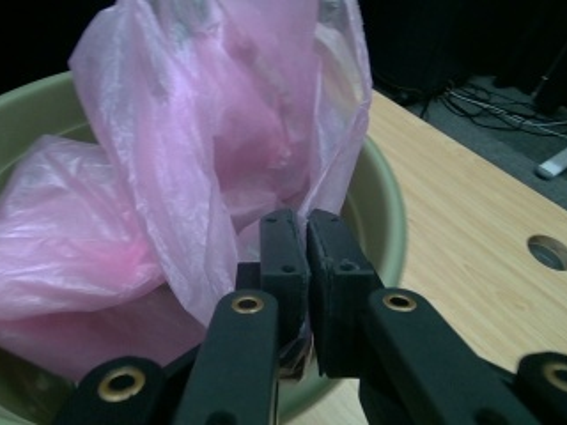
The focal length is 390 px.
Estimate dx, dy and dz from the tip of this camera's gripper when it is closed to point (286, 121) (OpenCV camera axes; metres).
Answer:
(-0.003, -0.045, 0.049)

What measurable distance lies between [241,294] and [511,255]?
1.437 feet

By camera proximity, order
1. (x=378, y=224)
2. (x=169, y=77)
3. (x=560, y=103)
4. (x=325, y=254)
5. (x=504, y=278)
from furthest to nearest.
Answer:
(x=560, y=103) → (x=504, y=278) → (x=378, y=224) → (x=169, y=77) → (x=325, y=254)

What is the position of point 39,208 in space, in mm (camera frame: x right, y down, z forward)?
(-105, -2, 161)

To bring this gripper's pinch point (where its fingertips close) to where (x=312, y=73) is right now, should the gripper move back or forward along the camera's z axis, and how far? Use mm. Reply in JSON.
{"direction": "forward", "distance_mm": 42}

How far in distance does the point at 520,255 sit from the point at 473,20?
151.8 cm

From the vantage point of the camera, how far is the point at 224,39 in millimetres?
161

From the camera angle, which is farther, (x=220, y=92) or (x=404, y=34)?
(x=404, y=34)

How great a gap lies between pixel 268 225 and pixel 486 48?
7.221ft

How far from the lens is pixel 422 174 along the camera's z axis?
502mm

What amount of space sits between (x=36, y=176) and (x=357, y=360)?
0.162 meters

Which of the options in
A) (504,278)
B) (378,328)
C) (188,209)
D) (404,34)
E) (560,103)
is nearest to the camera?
(378,328)

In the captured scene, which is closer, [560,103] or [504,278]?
[504,278]

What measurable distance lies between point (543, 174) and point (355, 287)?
1.824 m

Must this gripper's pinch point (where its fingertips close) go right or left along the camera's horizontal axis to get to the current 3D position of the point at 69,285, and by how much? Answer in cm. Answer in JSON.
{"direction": "left", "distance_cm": 7.9}

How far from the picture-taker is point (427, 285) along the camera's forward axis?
1.268 feet

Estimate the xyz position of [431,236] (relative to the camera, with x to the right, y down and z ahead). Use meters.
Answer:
(0.163, 0.026, 0.432)

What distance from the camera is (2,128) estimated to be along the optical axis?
0.192 m

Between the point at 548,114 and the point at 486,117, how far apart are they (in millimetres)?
342

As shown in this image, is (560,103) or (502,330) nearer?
(502,330)

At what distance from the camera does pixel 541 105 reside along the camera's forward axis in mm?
1920

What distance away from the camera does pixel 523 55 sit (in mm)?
1938

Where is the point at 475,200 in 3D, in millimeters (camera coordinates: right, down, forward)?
(234, -14, 479)

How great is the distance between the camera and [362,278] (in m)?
0.076

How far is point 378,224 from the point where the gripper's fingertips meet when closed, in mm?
80

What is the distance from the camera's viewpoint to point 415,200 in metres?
0.467

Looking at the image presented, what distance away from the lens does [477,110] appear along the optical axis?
73.79 inches
